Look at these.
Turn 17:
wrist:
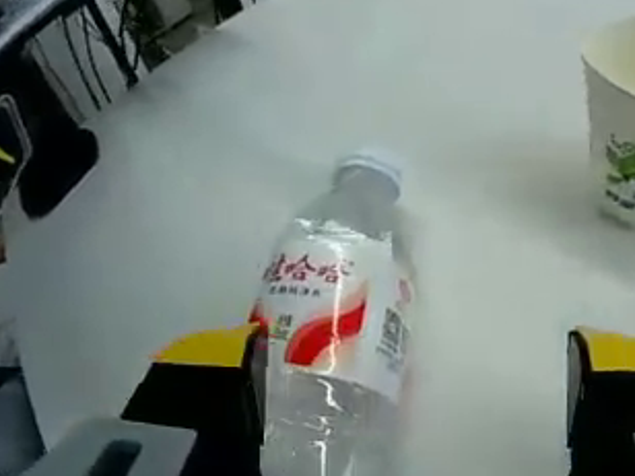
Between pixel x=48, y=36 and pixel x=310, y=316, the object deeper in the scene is pixel x=48, y=36.
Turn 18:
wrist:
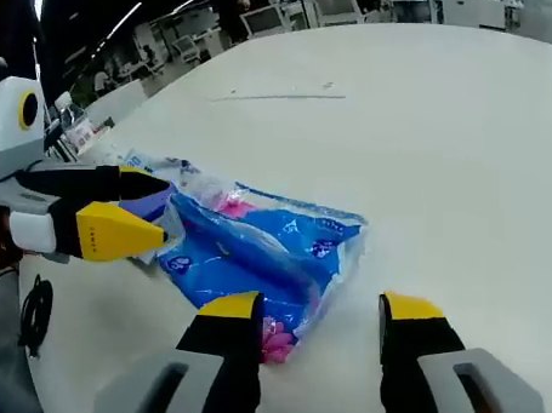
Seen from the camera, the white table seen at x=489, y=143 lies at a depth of 17.0 centimetres.
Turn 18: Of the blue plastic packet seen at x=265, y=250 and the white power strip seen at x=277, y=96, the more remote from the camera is the white power strip.
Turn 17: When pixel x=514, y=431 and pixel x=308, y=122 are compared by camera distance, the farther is pixel x=308, y=122.
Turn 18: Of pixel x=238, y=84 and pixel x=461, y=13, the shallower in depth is pixel x=238, y=84.
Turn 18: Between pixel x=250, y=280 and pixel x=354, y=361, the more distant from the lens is pixel x=250, y=280.
